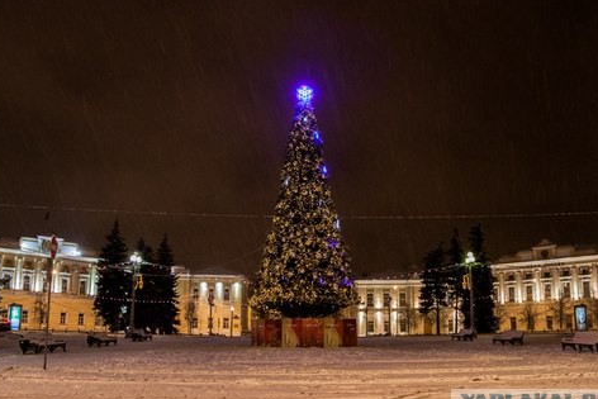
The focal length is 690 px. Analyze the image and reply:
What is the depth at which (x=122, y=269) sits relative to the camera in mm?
71990

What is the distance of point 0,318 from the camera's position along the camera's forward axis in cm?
7071

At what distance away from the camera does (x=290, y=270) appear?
36.4 m

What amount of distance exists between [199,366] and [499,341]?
29.2m

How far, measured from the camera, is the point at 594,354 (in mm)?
28796

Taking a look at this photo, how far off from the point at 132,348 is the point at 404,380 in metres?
21.2

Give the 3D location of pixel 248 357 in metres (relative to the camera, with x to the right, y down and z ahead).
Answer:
(-1.88, 5.93, 25.94)

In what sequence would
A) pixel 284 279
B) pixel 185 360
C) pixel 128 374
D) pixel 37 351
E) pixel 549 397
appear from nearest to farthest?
pixel 549 397 → pixel 128 374 → pixel 185 360 → pixel 37 351 → pixel 284 279

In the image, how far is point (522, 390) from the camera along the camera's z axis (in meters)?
14.0

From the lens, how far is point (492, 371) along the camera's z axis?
18.8 metres

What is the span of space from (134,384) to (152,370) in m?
4.06

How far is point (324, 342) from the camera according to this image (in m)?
35.8

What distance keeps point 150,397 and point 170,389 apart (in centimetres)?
136

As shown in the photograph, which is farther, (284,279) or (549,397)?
(284,279)

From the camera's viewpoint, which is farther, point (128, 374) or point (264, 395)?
point (128, 374)

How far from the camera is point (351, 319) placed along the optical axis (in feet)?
119

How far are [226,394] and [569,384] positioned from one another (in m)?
7.45

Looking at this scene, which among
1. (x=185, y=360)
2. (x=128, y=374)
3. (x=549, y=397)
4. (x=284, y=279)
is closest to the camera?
(x=549, y=397)

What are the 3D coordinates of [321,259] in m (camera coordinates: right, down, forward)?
(1.15, 3.11, 36.18)

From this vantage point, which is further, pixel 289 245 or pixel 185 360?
pixel 289 245

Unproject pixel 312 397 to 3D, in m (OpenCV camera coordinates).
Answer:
(0.24, 3.67, 12.90)

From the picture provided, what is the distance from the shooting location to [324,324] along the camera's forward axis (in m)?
35.9

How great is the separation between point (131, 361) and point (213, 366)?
12.3ft
